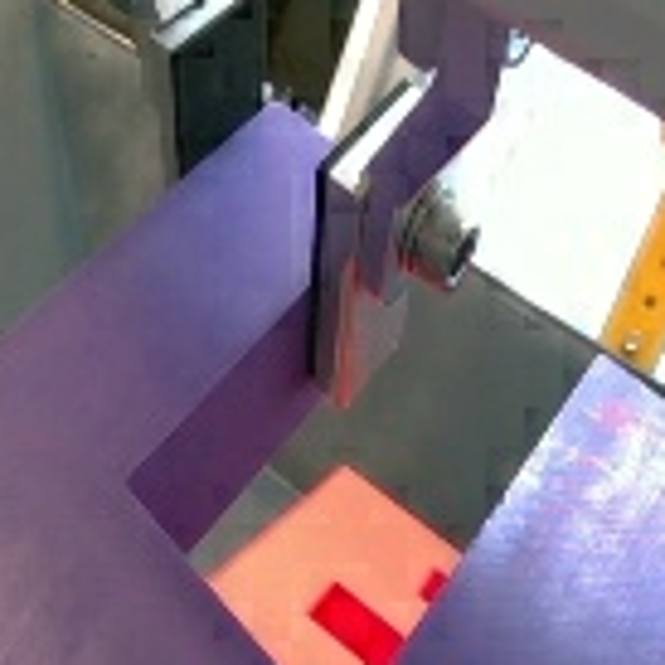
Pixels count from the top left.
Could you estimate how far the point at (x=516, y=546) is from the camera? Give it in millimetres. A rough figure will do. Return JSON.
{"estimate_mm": 142}
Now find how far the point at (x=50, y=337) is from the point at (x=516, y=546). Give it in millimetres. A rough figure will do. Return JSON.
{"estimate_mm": 100}
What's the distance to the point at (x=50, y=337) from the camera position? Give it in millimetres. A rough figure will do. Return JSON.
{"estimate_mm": 158}
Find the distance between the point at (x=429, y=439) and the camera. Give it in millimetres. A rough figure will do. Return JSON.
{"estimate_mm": 486}
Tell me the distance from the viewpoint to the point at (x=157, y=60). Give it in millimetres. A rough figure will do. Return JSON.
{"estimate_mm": 177}
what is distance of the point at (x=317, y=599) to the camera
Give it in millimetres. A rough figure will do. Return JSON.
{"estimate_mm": 302}
